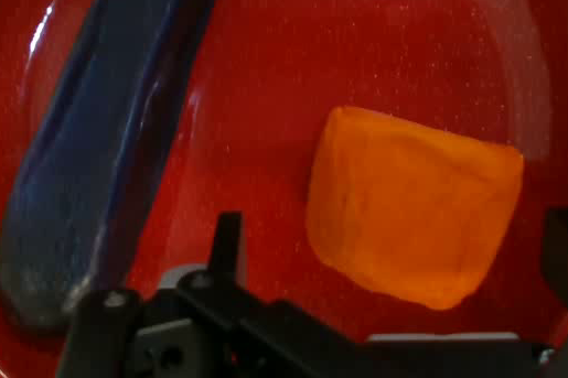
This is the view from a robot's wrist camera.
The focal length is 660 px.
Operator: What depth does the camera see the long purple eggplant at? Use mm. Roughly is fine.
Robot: about 219 millimeters
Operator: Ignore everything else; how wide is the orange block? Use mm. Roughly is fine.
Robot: about 60 millimeters
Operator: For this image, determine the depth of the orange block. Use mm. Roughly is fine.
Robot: about 180 millimeters
